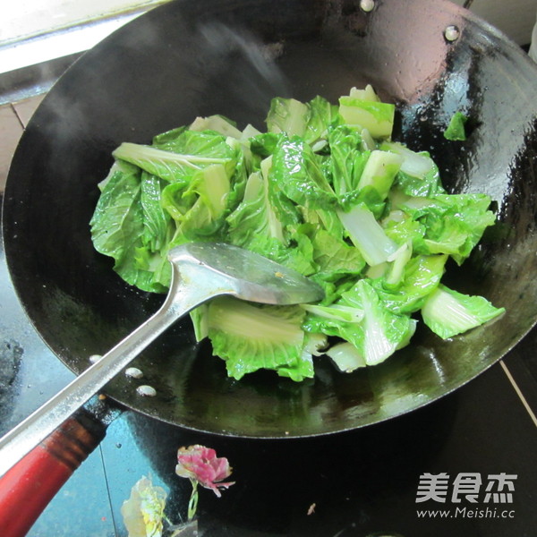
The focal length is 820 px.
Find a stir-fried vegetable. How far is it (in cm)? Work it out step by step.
Location: (299, 225)
Opposite edges: (102, 186), (499, 308)
Size in the image = sqrt((499 - 102)**2 + (308 - 186)**2) = 415 px
Real size ~ 24.0 cm
Distance = focal length * real size / size in the image = 820 * 24.0 / 415 = 47.4 cm
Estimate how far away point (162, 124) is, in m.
0.514
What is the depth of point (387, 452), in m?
0.468
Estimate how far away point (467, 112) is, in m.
0.491
